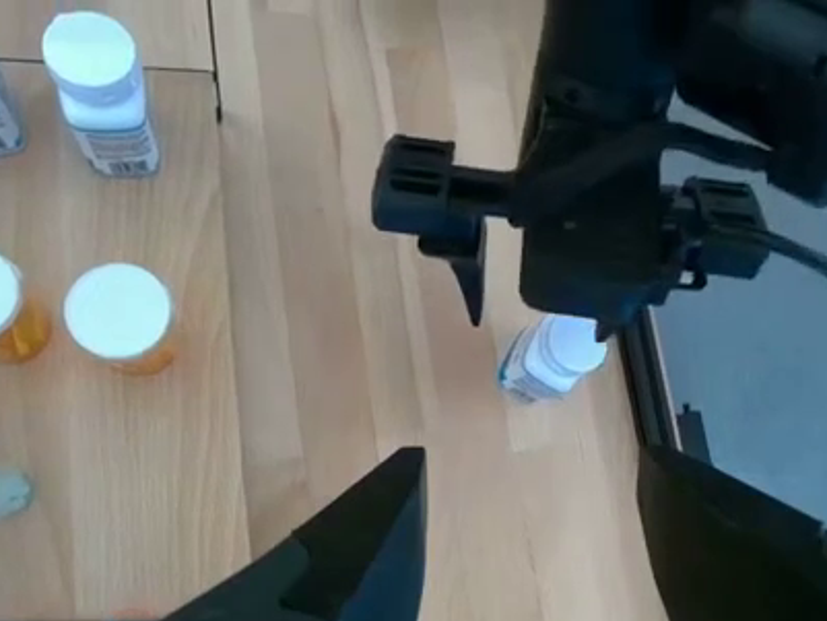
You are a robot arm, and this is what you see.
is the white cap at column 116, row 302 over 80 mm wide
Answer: no
